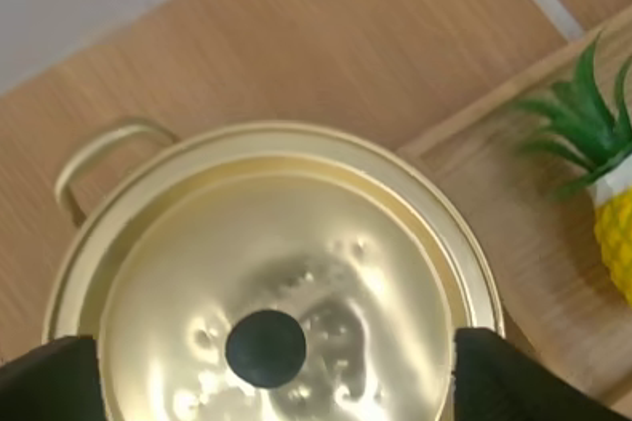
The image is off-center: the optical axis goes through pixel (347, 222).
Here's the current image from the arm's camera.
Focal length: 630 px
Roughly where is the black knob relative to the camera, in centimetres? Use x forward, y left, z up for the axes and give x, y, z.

22.2, 2.9, -4.4

